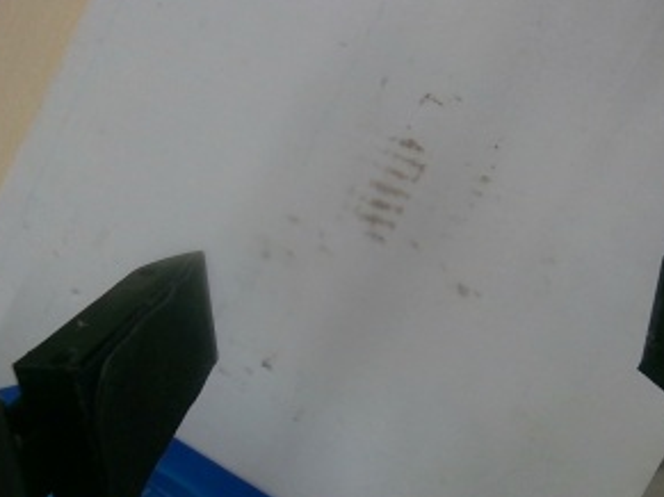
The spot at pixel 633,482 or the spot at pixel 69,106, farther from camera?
the spot at pixel 69,106
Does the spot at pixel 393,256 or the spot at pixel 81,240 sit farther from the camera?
the spot at pixel 81,240
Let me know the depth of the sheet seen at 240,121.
35.9 cm
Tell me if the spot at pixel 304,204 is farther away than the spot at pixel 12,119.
nope
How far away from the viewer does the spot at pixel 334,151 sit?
34.4 cm
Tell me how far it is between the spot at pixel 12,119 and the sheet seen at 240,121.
18.8 cm
